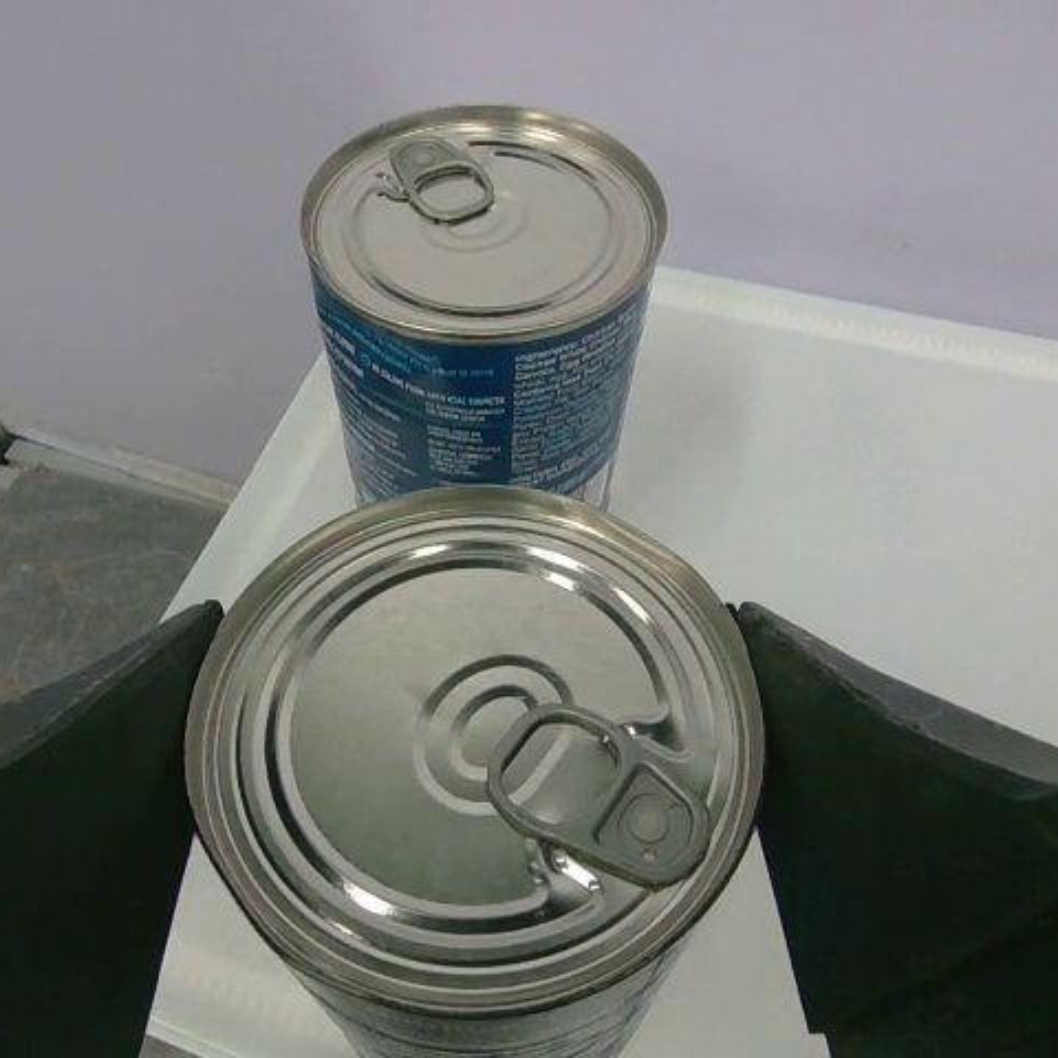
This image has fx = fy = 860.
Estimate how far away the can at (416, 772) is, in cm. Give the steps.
True size ≈ 7.5 cm
Edge pixels: (188, 772), (761, 772)
Size in pixels = 761 − 188 = 573 px
Depth = focal length × true size ÷ size in pixels = 860 × 7.5 ÷ 573 = 11.3 cm
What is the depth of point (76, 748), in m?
0.094
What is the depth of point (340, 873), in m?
0.106
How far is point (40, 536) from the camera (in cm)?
66.5
